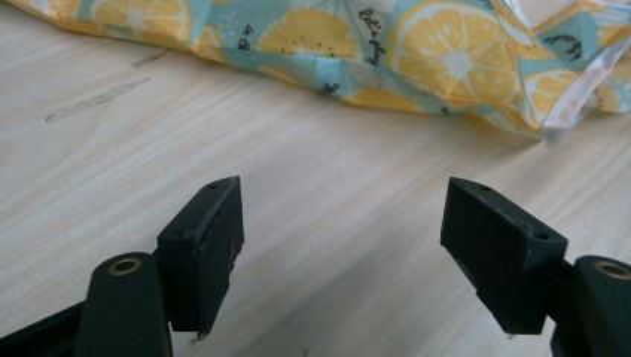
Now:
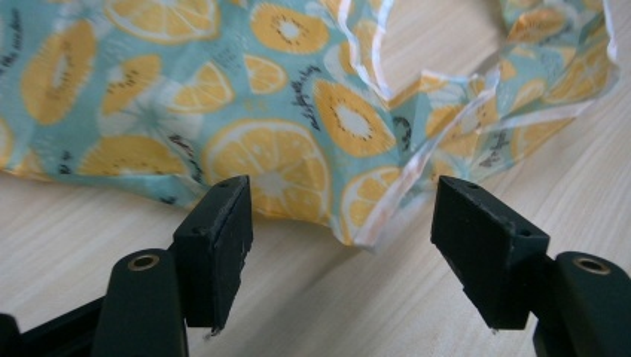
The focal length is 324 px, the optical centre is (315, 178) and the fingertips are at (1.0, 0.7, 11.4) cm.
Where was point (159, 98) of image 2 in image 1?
out of view
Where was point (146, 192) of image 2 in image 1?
[314, 75]
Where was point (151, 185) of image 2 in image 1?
[321, 67]
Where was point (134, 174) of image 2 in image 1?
[308, 55]
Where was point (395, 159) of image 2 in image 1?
[566, 66]
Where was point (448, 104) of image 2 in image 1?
[617, 23]
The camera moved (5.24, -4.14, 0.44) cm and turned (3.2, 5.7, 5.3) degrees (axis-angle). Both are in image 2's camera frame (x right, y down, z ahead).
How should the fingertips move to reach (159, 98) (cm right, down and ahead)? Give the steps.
In image 1: out of view, so can't triangulate
Depth ≈ 14.5 cm
Right of the camera = (x - centre x) * depth / focal length = (159 - 315) * 14.5 / 324 = -7.0 cm
Down from the camera = (y - centre y) * depth / focal length = (98 - 178) * 14.5 / 324 = -3.6 cm
Offset = (right, down, depth) - fingertips = (-7.0, -3.6, 14.5) - (1.0, 0.7, 11.4) = (-8.0, -4.3, 3.1) cm
If I closed now, would that point be between the fingertips? no
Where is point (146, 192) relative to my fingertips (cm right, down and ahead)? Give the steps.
In image 1: (314, 75)
Lens distortion: small
With the camera's turn undone = (314, 75) rotated by (-3.2, -5.7, -5.3) degrees = (273, 96)
Shift in x = 273 - 146 = 127 px
Pixels from centre = 273 - 315 = -42 px
Depth = (focal length * move right - pixels from centre * move ahead) / shift = (324 * 5.24 - (-42) * 0.44) / 127 = (1697.76 - (-18.48)) / 127 = 1716.24 / 127 = 13.5 cm
Right of the camera = (x - centre x) * depth / focal length = (146 - 315) * 13.5 / 324 = -7.0 cm
Down from the camera = (y - centre y) * depth / focal length = (192 - 178) * 13.5 / 324 = 0.6 cm
Offset = (right, down, depth) - fingertips = (-7.0, 0.6, 13.5) - (1.0, 0.7, 11.4) = (-8.0, -0.1, 2.1) cm
If I closed now, would that point be between the fingertips? no
